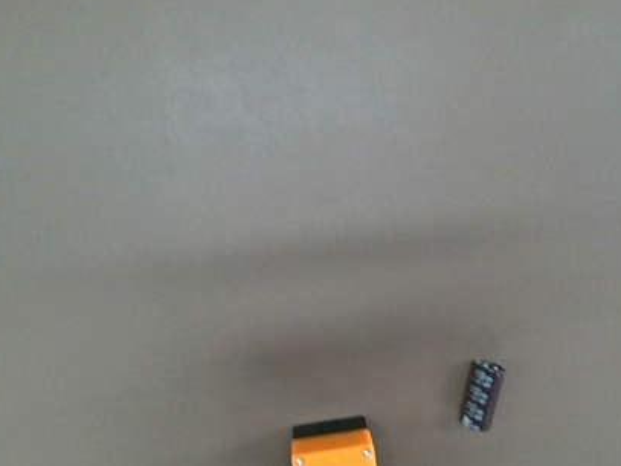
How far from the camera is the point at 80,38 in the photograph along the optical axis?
0.513 metres

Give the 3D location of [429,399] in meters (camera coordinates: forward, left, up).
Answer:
(0.557, -0.116, -0.162)

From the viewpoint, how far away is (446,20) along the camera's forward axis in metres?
0.518

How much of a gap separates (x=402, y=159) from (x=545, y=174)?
5.30 inches

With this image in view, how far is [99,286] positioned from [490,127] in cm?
37.7

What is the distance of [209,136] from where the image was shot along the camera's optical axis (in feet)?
1.719

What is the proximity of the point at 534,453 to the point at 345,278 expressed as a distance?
10.46 inches

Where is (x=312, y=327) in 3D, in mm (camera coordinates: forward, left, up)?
(546, -2, -88)

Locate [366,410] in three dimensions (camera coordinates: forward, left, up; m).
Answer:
(0.557, -0.054, -0.171)

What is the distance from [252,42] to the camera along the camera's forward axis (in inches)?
20.32

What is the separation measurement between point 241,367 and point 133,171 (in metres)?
0.199

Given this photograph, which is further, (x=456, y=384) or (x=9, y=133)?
(x=456, y=384)

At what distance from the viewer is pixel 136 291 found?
53.8cm

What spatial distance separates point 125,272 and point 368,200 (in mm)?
225

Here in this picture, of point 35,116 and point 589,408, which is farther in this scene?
point 589,408

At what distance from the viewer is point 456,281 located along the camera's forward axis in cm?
54.4

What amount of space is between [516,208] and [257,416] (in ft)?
1.023

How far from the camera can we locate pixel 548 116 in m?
0.529

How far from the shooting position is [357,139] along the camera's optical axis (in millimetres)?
527

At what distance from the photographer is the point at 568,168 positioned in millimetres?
535

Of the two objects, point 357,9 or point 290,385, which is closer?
point 357,9
